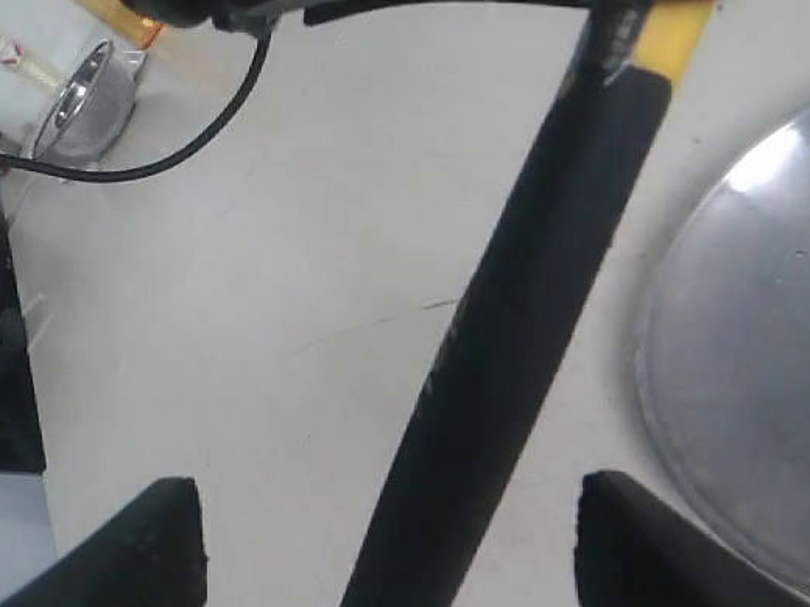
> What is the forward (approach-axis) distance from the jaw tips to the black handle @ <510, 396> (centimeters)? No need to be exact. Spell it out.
one centimetre
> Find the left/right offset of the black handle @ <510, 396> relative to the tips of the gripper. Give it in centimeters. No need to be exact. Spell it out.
right by two centimetres
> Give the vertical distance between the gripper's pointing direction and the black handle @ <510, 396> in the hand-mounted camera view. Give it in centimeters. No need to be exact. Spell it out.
up by two centimetres
